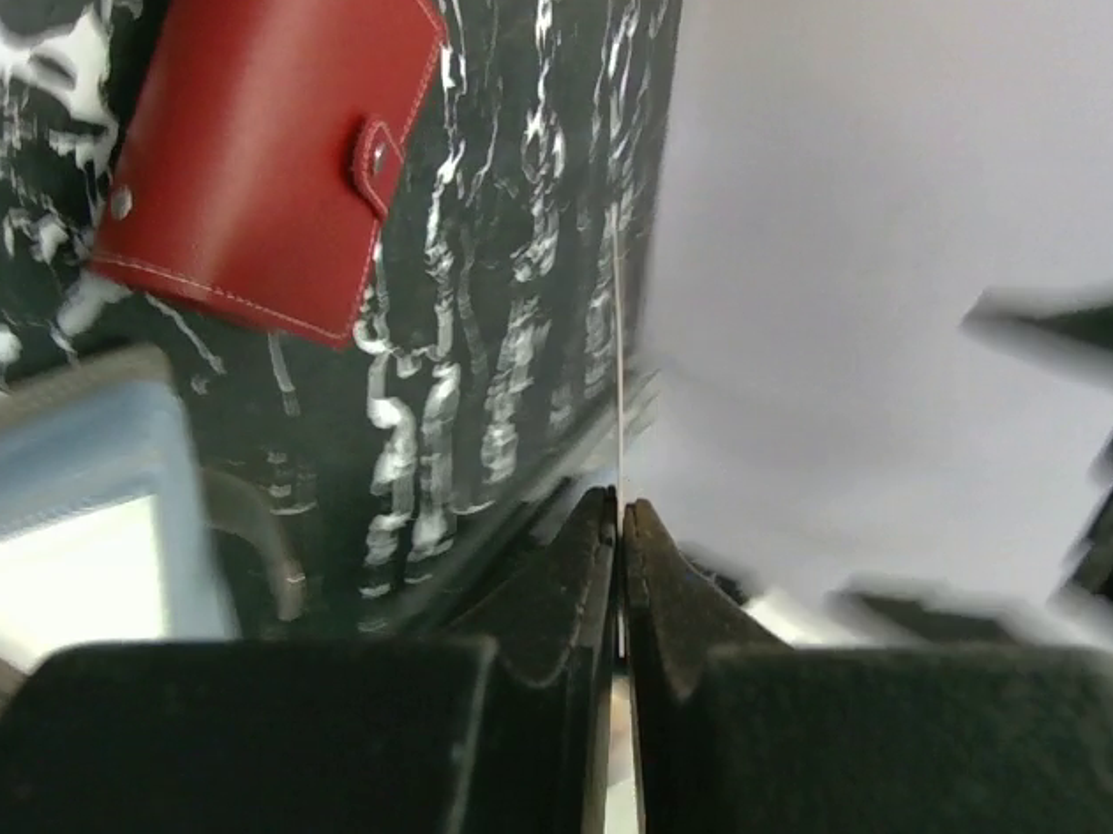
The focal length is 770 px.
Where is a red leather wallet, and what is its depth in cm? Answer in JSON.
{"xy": [261, 156], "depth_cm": 17.8}
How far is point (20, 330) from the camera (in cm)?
16.6
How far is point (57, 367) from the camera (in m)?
0.177
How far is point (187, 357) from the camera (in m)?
0.212
